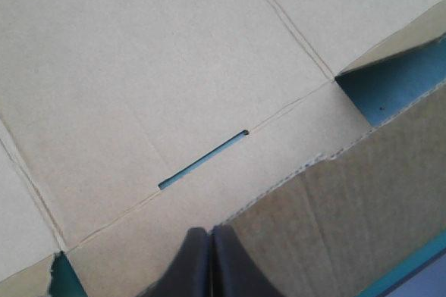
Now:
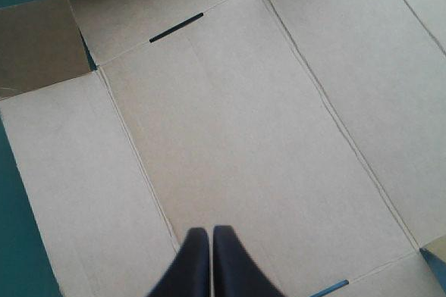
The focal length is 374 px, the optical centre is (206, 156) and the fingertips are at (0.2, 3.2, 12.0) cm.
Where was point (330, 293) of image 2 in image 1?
[226, 149]
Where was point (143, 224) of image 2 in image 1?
out of view
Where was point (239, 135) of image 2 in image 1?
out of view
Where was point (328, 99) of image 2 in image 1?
out of view
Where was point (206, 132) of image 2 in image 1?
out of view
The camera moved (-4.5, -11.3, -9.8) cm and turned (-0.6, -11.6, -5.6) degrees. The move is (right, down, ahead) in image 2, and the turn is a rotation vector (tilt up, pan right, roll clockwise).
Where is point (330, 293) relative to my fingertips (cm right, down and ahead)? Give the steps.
Match in image 1: (226, 149)
Lens distortion: small
Corrected for the turn = (226, 149) rotated by (0.6, 11.6, 5.6) degrees = (305, 151)
Disparity in y = 151 − 293 = -142 px
Pixels from centre = 151 − 156 = -5 px
Depth = (focal length × move down − pixels from centre × move ahead) / disparity = (374 × (-11.3) − (-5) × (-9.8)) / (-142) = (-4226.2 − 49) / (-142) = -4275.2 / (-142) = 30.1 cm
Right of the camera ≈ 9.8 cm
Down from the camera ≈ 11.0 cm
Offset = (right, down, depth) − fingertips = (9.8, 11.0, 30.1) − (0.2, 3.2, 12.0) = (9.6, 7.8, 18.1) cm
Between the fingers? no
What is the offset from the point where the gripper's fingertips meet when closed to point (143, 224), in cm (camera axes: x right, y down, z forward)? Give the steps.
Match in image 1: out of view, so can't triangulate
Depth ≈ 34.3 cm
Right of the camera = (x − centre x) × depth / focal length = (143 − 206) × 34.3 / 374 = -5.8 cm
Down from the camera = (y − centre y) × depth / focal length = (224 − 156) × 34.3 / 374 = 6.2 cm
Offset = (right, down, depth) − fingertips = (-5.8, 6.2, 34.3) − (0.2, 3.2, 12.0) = (-6.0, 3.0, 22.3) cm
Between the fingers? no
